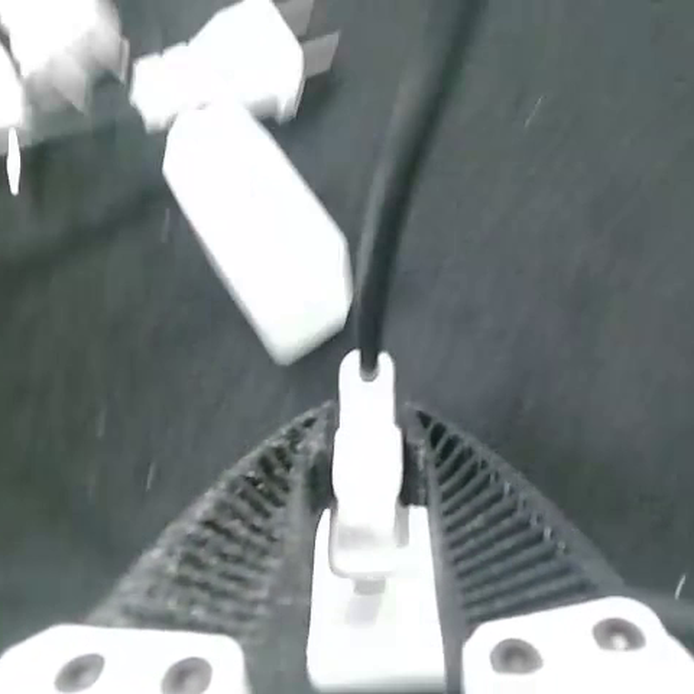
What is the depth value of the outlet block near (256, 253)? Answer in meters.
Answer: 0.142 meters.
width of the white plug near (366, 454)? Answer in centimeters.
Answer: 1.3 centimeters.
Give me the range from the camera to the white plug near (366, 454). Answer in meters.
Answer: 0.119 meters.
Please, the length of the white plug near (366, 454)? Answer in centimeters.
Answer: 3.6 centimeters.
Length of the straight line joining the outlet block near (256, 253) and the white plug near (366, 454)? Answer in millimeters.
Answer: 52 millimeters.
